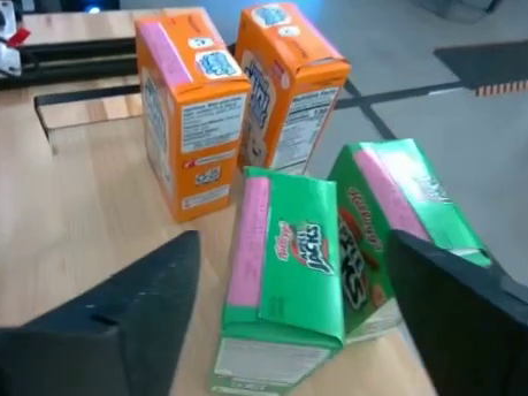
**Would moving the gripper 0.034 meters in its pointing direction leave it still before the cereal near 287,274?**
No.

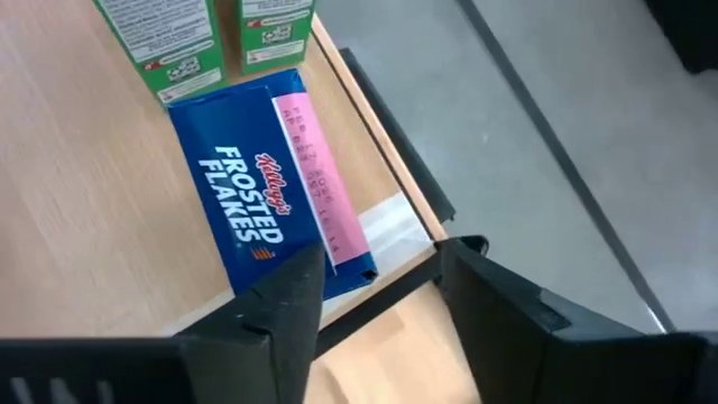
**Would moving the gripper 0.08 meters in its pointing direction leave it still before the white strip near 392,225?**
Yes.

